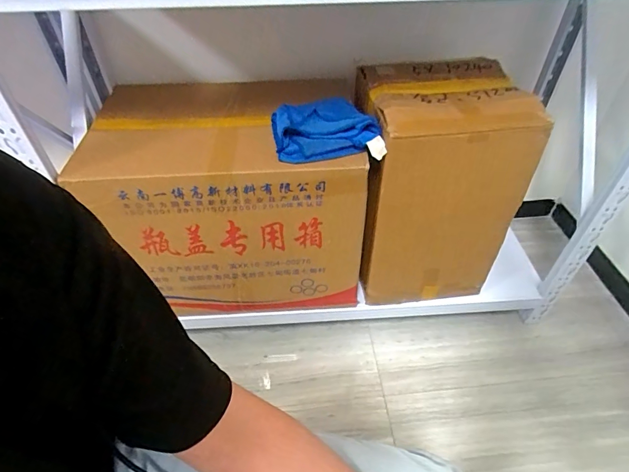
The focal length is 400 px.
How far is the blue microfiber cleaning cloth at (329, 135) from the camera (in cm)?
81.7
